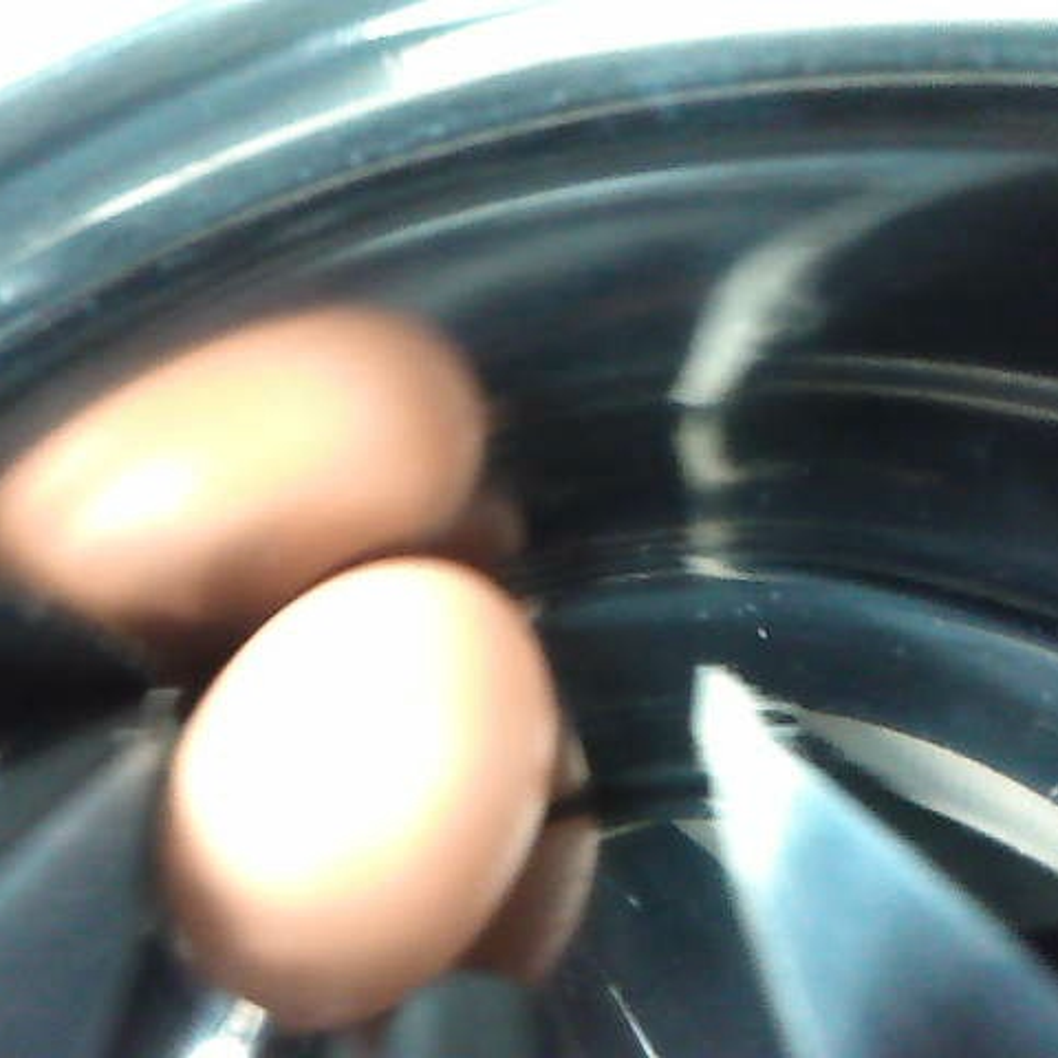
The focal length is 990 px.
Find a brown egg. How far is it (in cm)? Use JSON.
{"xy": [362, 772], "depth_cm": 9.3}
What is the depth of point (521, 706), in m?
0.105
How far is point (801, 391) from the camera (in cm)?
12.5
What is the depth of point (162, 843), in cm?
10.8
